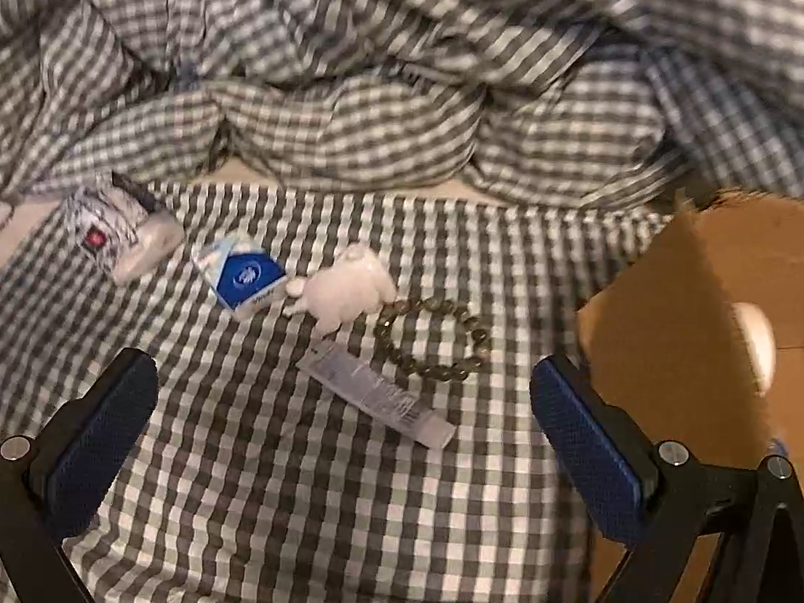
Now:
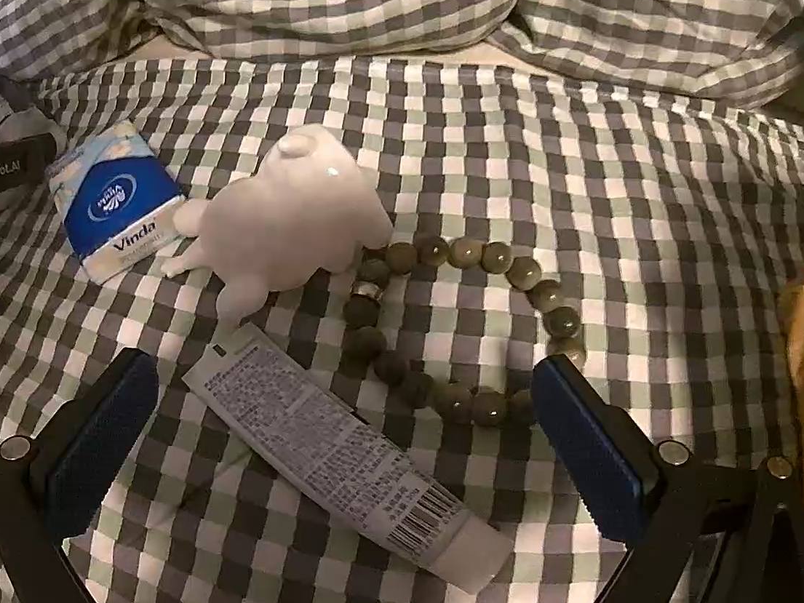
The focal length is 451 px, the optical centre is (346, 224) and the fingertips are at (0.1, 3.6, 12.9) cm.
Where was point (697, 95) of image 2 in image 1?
[583, 208]
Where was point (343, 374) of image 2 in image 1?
[375, 360]
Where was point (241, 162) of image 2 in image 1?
[313, 257]
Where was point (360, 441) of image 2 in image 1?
[384, 386]
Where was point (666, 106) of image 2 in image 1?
[560, 217]
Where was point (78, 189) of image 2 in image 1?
[222, 269]
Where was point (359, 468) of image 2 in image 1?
[385, 395]
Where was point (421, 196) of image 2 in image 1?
[411, 276]
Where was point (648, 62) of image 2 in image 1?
[552, 190]
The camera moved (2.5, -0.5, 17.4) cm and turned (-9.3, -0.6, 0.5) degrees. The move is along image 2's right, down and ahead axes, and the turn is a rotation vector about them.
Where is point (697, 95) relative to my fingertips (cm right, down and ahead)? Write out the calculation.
Match in image 1: (583, 208)
Lens distortion: too large to triangulate
Estimated depth ~ 18.3 cm
Right of the camera ~ 19.2 cm
Down from the camera ~ -7.0 cm
Offset = (right, down, depth) - fingertips = (19.2, -7.0, 18.3) - (0.1, 3.6, 12.9) = (19.1, -10.6, 5.4) cm
Between the fingers? no
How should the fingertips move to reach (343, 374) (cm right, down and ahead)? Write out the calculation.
Match in image 1: (375, 360)
Lens distortion: small
Without the rotation = (375, 360) rotated by (9.3, 0.6, -0.5) degrees = (380, 283)
Disparity in y = 283 - 374 = -91 px
Pixels from centre = 283 - 224 = 59 px
Depth = (focal length * move down - pixels from centre * move ahead) / disparity = (451 * (-0.5) - 59 * 17.4) / (-91) = (-225.5 - 1026.6) / (-91) = -1252.1 / (-91) = 13.8 cm
Right of the camera ~ -0.1 cm
Down from the camera ~ 4.8 cm
Offset = (right, down, depth) - fingertips = (-0.1, 4.8, 13.8) - (0.1, 3.6, 12.9) = (-0.2, 1.2, 0.9) cm
Between the fingers? maybe
